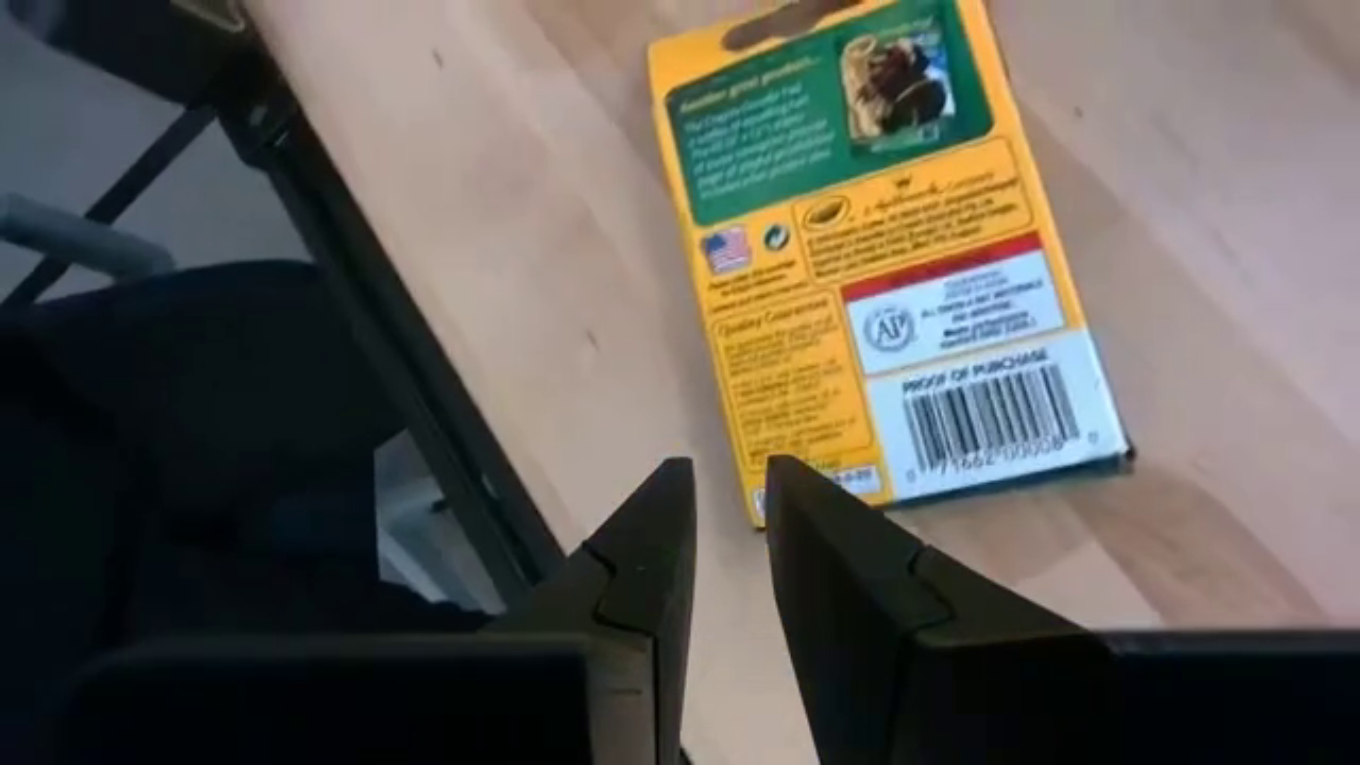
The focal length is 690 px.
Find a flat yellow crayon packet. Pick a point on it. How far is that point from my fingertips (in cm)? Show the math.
Where the fingertips would meet: pixel (747, 501), depth ≈ 10.9 cm
Flat yellow crayon packet: pixel (889, 253), depth ≈ 14.4 cm
Ahead = object depth - fingertip depth = 14.4 - 10.9 = 3.5 cm
Right of the fingertips ≈ 3.3 cm
Down from the fingertips ≈ -4.6 cm
Straight-line distance = √(ahead² + right² + down²) = √(3.5² + 3.3² + (-4.6)²) = 6.7 cm
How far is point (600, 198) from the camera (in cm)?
17.2
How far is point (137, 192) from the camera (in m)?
1.160
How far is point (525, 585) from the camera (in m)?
0.171
